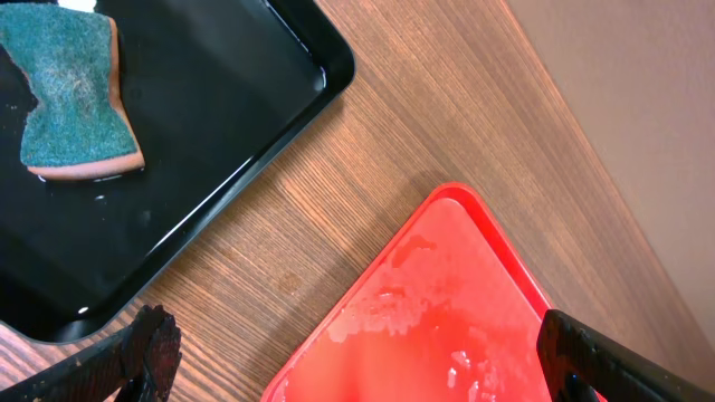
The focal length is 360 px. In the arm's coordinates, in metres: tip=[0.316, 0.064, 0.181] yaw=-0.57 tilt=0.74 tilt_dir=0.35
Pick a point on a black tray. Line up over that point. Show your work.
Black tray: pixel (237, 65)
Going straight down, the gripper lands at: (226, 271)
Offset right in the image: about -0.001 m
Offset up in the image: about 0.156 m
Image right, in the arm's axes = (cos(yaw), sin(yaw)) = (cos(-0.57), sin(-0.57)) = (0.842, -0.540)
Image up, in the arm's axes = (-sin(yaw), cos(yaw)) = (0.540, 0.842)
Move = offset right * image right + offset up * image up = -0.001 * (0.842, -0.540) + 0.156 * (0.540, 0.842) = (0.083, 0.132) m
New position = tip + move = (0.316, 0.064) + (0.083, 0.132) = (0.399, 0.196) m
Distance to move = sqrt(0.083^2 + 0.132^2) = 0.156 m
Lined up before the move (within 0.02 m)? 0.156 >= 0.02, so no
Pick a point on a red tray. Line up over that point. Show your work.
Red tray: pixel (426, 334)
Going straight down, the gripper lands at: (226, 271)
Offset right in the image: about 0.185 m
Offset up in the image: about -0.064 m
Image right, in the arm's axes = (cos(yaw), sin(yaw)) = (cos(-0.57), sin(-0.57)) = (0.842, -0.540)
Image up, in the arm's axes = (-sin(yaw), cos(yaw)) = (0.540, 0.842)
Move = offset right * image right + offset up * image up = 0.185 * (0.842, -0.540) + (-0.064) * (0.540, 0.842) = (0.121, -0.154) m
New position = tip + move = (0.316, 0.064) + (0.121, -0.154) = (0.437, -0.090) m
Distance to move = sqrt(0.121^2 + (-0.154)^2) = 0.196 m
Lined up before the move (within 0.02 m)? 0.196 >= 0.02, so no
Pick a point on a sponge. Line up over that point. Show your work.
Sponge: pixel (80, 145)
Going straight down, the gripper lands at: (226, 271)
Offset right in the image: about -0.087 m
Offset up in the image: about 0.073 m
Image right, in the arm's axes = (cos(yaw), sin(yaw)) = (cos(-0.57), sin(-0.57)) = (0.842, -0.540)
Image up, in the arm's axes = (-sin(yaw), cos(yaw)) = (0.540, 0.842)
Move = offset right * image right + offset up * image up = -0.087 * (0.842, -0.540) + 0.073 * (0.540, 0.842) = (-0.034, 0.108) m
New position = tip + move = (0.316, 0.064) + (-0.034, 0.108) = (0.282, 0.172) m
Distance to move = sqrt((-0.034)^2 + 0.108^2) = 0.113 m
Lined up before the move (within 0.02 m)? 0.113 >= 0.02, so no
